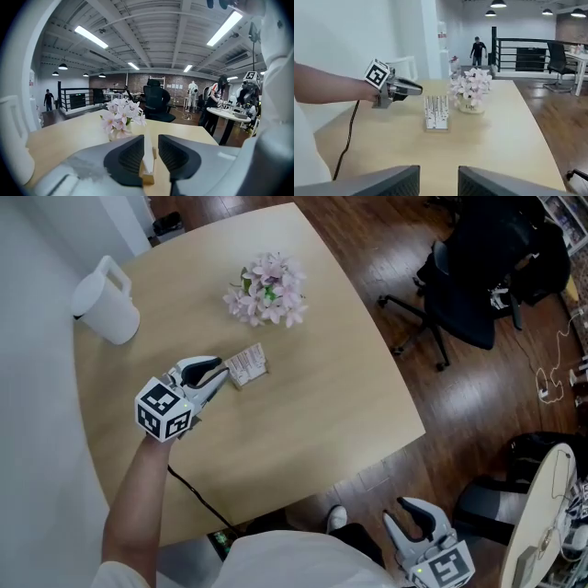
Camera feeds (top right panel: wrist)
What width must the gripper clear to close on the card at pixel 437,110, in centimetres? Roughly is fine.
9 centimetres

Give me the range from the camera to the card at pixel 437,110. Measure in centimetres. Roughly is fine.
About 52 centimetres from the camera.

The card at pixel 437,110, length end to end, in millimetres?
I'd say 135 millimetres.

